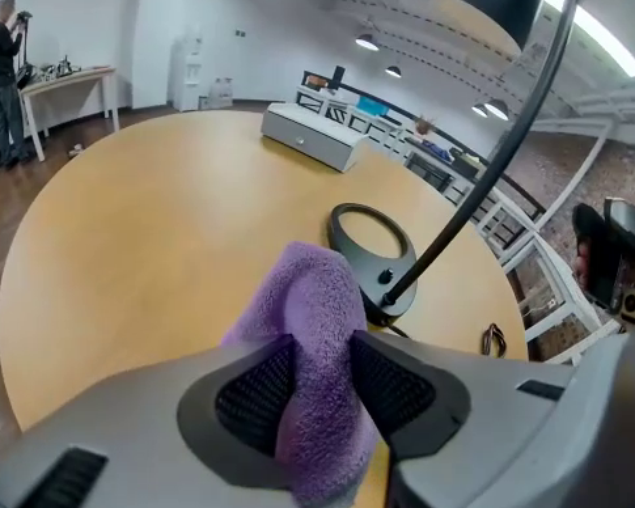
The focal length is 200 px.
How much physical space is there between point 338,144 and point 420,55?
5.921m

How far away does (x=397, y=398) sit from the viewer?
76 mm

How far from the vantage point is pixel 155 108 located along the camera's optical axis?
6.057ft

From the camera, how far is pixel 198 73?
5.901 ft

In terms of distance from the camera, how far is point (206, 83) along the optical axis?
2.144m

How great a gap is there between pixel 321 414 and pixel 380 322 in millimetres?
133

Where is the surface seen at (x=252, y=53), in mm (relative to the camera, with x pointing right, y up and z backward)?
(-1173, 3416, -2313)

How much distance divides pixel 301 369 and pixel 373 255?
0.184 meters

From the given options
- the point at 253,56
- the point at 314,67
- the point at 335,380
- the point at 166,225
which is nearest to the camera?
the point at 335,380

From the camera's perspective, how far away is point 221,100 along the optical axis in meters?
2.479

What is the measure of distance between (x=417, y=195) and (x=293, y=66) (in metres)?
4.638

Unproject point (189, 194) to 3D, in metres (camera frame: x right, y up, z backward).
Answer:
(-0.186, 0.082, -0.250)

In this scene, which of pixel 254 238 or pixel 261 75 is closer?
pixel 254 238

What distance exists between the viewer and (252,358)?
7.9 centimetres

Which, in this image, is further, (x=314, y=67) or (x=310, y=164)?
(x=314, y=67)

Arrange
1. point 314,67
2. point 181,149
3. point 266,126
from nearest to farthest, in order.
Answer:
point 181,149 → point 266,126 → point 314,67

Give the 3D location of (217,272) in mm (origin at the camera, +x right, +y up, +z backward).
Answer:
(-104, -21, -197)

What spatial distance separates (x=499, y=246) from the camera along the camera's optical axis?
2.291 m

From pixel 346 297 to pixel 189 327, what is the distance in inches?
5.65

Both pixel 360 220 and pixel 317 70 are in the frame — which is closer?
pixel 360 220

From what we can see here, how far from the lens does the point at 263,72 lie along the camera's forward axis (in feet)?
9.130

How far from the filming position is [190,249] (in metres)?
0.201

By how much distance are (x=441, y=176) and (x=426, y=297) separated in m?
2.857
